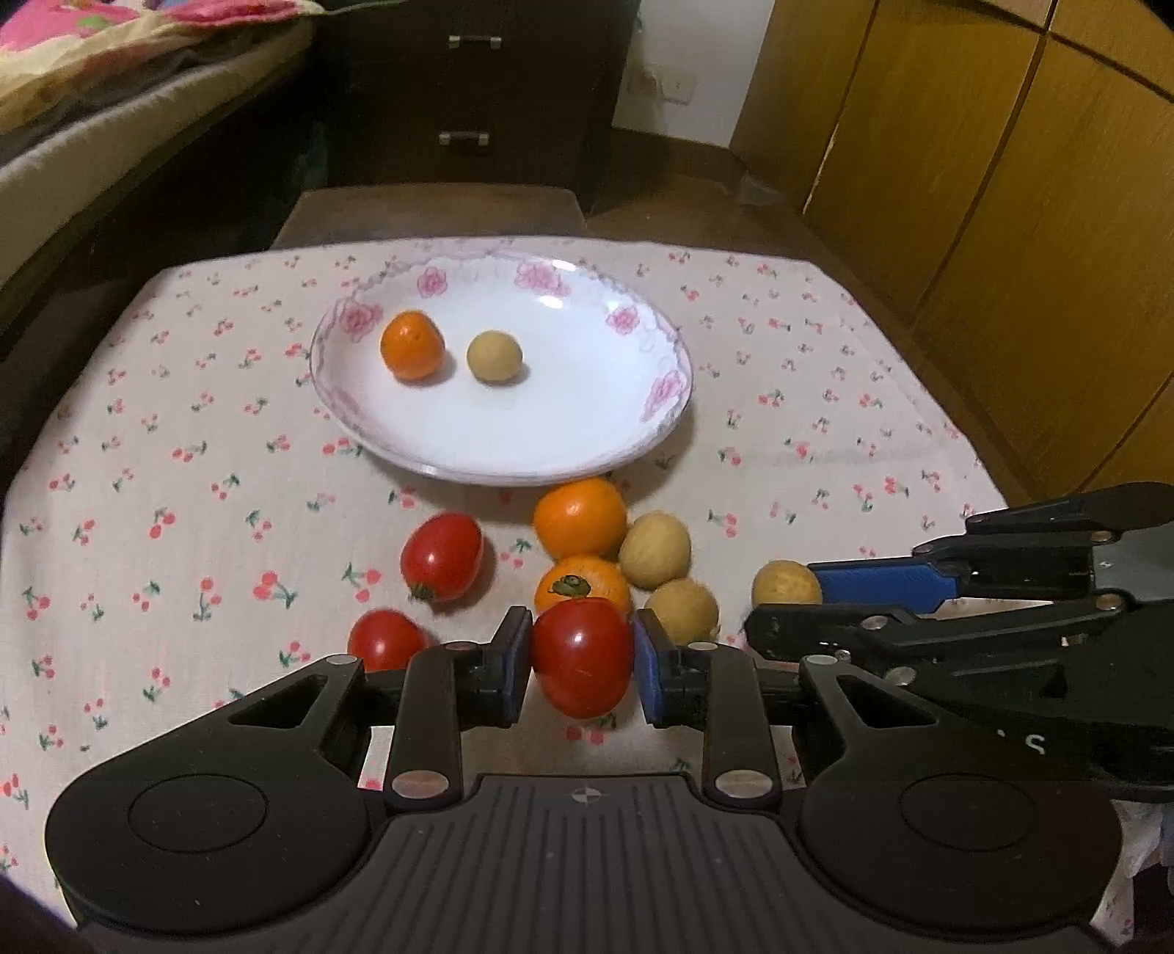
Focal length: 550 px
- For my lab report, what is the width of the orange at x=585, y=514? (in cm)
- Around 3.5 centimeters.
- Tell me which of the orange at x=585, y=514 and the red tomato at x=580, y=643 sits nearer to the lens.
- The red tomato.
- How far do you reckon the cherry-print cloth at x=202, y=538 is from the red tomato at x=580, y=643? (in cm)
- Around 17.1 centimeters.
